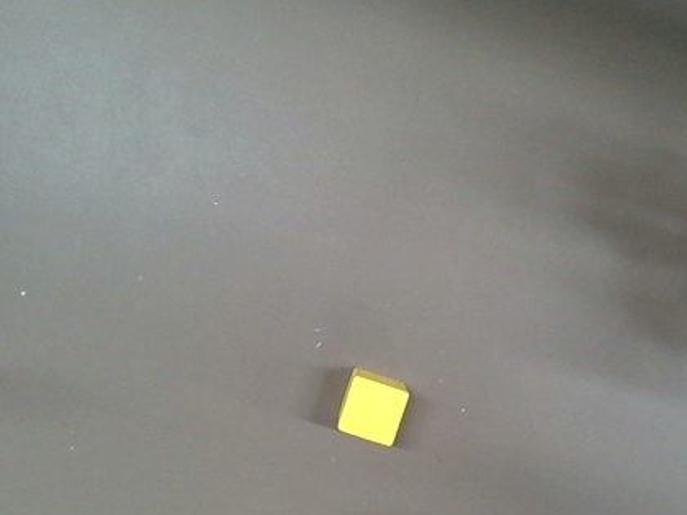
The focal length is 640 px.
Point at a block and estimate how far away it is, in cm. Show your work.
Pixel: (373, 409)
Edges: (341, 397), (405, 418)
Size in pixels = √((405 − 341)² + (418 − 397)²) = 67 px
Physical size ≈ 5.7 cm
Depth = focal length × physical size / size in pixels = 640 × 5.7 / 67 = 54.4 cm
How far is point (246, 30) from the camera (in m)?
0.549
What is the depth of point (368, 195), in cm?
56.8
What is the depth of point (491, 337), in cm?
58.5
